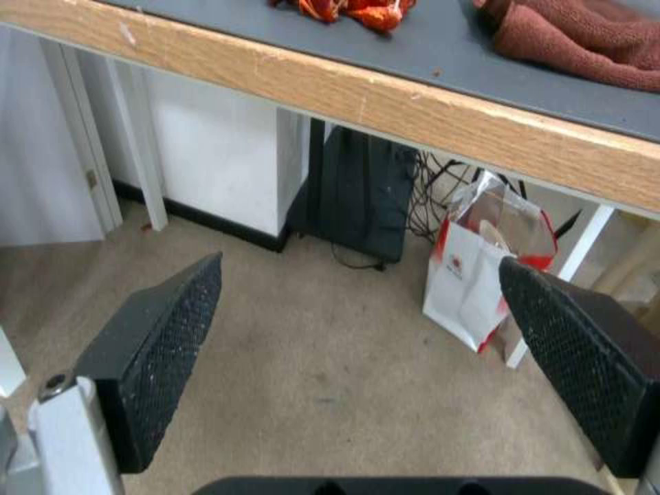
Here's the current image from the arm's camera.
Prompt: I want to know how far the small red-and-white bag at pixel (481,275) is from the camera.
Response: It's roughly 37.1 inches from the lens.

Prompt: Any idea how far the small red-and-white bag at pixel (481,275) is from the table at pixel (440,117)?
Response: roughly 33.4 inches

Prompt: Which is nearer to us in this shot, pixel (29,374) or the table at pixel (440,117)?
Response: Closer: the table at pixel (440,117)

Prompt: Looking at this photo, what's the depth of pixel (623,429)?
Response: Close to 2.9 inches.

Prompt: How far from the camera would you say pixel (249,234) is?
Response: Approximately 47.8 inches.

